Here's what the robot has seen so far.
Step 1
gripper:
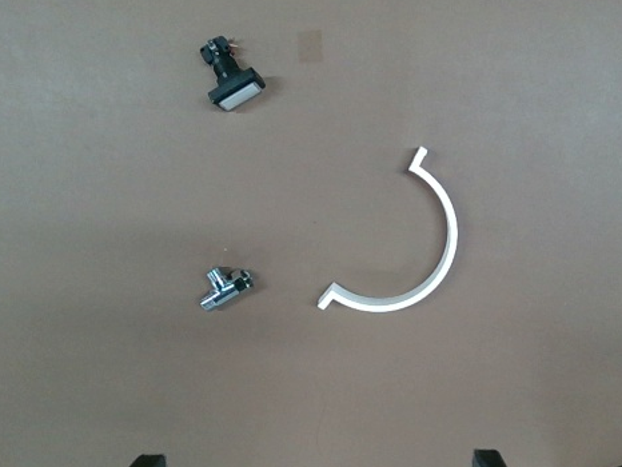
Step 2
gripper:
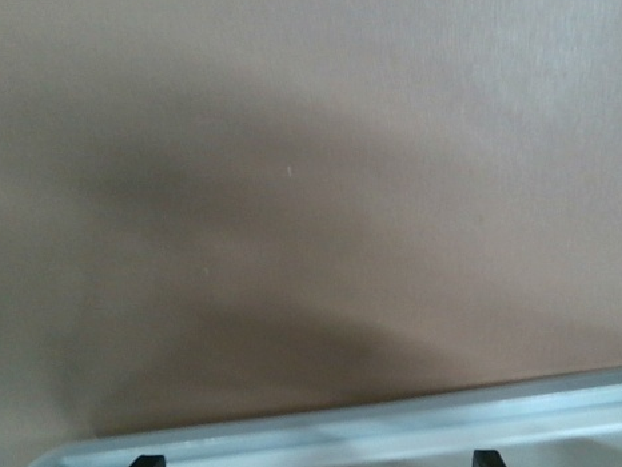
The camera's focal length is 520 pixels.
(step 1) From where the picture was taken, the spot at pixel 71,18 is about 54 cm away.
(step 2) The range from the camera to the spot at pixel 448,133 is 17 cm.
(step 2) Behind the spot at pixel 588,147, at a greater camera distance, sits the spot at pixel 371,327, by 3 cm.
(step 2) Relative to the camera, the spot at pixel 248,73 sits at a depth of 17 cm.
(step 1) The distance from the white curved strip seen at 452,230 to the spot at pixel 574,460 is 31 cm.
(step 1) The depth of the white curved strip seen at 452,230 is 51 cm.
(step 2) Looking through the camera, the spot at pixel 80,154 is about 19 cm away.
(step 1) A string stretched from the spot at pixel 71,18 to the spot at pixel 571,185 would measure 52 cm.
